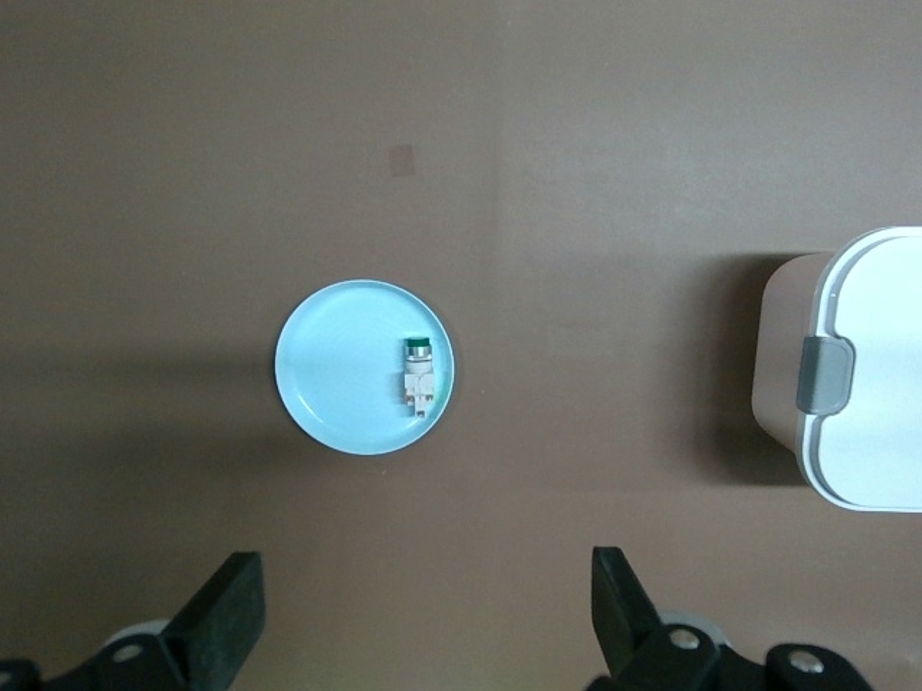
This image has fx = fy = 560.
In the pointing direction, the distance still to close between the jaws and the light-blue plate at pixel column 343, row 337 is 0.426 metres.
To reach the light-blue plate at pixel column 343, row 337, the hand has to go left.
